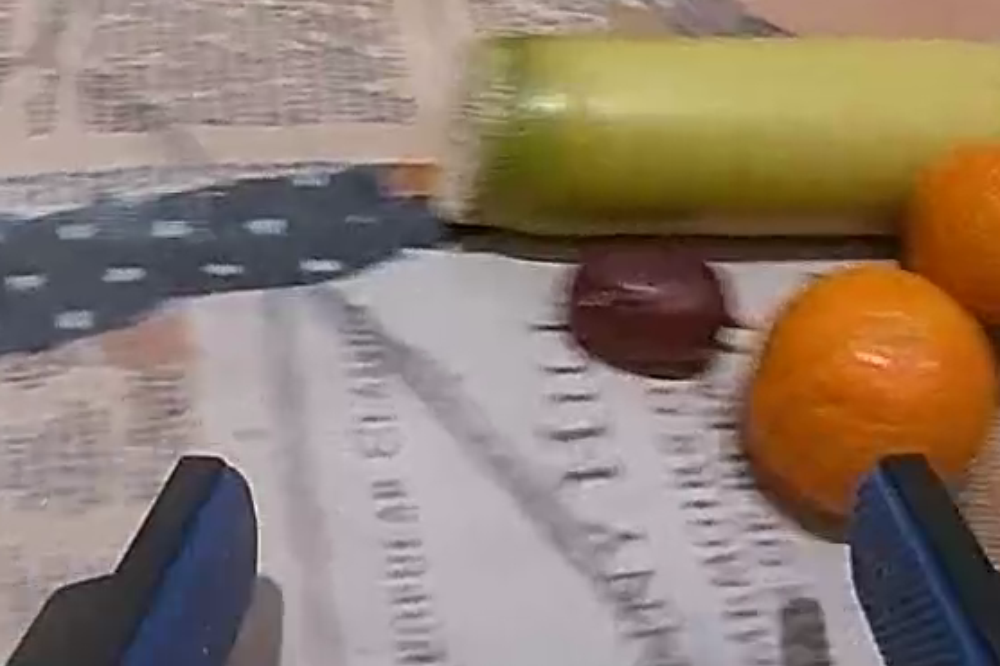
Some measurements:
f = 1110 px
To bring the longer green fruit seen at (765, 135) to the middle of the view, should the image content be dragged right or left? Left.
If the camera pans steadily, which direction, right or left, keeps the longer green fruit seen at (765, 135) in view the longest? Right.
